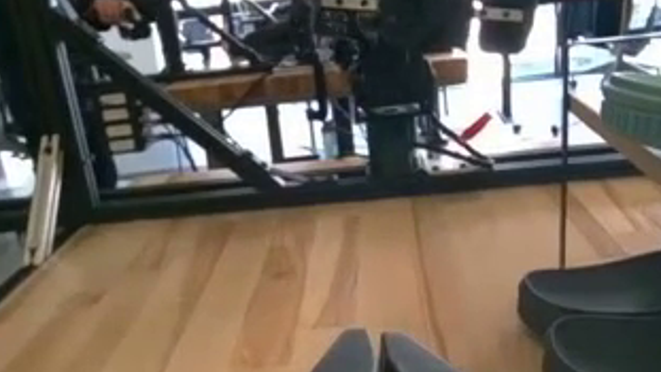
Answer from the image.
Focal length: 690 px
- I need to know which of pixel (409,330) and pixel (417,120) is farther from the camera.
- Pixel (417,120).
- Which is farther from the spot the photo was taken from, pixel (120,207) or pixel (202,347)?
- Pixel (120,207).
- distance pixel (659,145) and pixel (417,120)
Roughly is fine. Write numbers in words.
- Forty-eight centimetres.
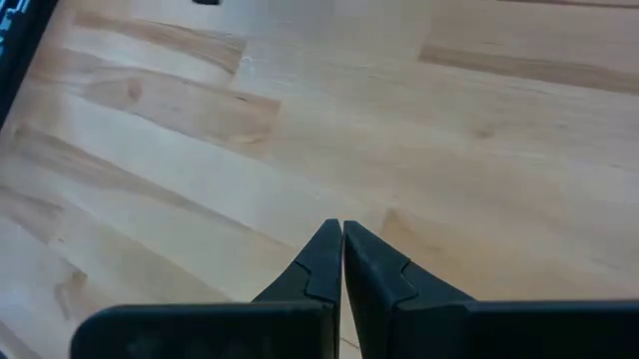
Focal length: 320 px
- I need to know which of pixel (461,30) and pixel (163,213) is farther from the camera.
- Pixel (163,213).
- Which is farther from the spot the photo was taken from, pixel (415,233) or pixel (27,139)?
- Pixel (27,139).
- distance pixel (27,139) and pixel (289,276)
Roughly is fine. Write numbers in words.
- Forty-one centimetres.
